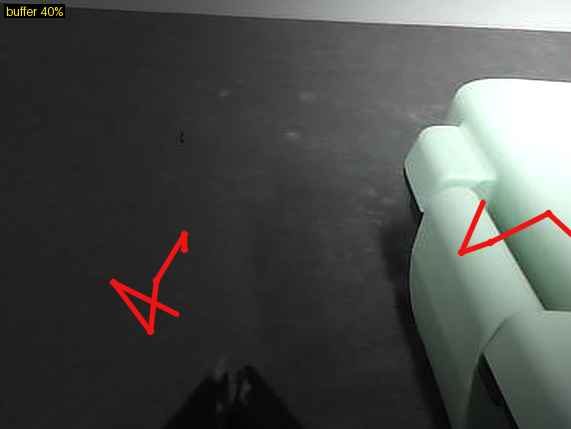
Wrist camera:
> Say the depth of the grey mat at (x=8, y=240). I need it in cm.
Roughly 34.0 cm
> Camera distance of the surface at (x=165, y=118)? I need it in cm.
Roughly 47.5 cm
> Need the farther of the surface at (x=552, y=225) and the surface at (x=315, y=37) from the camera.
The surface at (x=315, y=37)
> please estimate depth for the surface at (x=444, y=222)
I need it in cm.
Roughly 26.5 cm
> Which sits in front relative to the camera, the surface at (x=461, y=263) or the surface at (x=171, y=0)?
The surface at (x=461, y=263)
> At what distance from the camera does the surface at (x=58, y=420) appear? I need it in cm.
Roughly 25.1 cm
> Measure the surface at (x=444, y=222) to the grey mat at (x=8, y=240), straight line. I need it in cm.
Roughly 21.4 cm
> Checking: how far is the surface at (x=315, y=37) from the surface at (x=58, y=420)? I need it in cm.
Roughly 47.8 cm
